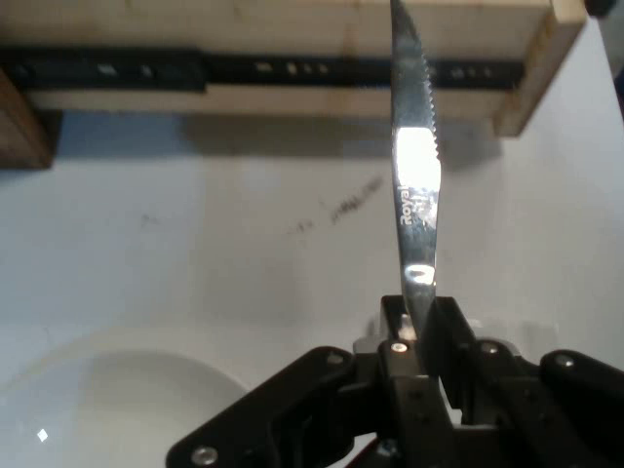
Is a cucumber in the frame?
no
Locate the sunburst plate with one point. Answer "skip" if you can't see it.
skip
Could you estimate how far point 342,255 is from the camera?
approximately 14.5 inches
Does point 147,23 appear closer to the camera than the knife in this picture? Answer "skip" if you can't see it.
no
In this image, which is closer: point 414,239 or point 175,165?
point 414,239
